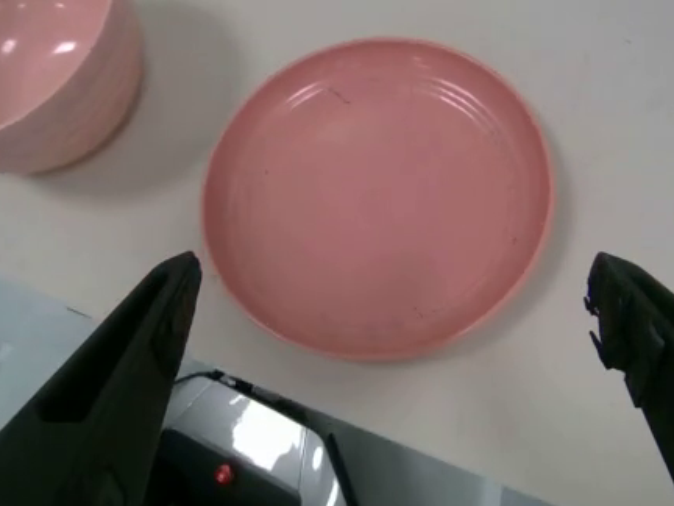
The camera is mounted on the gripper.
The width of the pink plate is 0.172 m.
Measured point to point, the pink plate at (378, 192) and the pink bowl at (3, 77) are 0.257 m apart.
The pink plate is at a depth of 0.258 m.
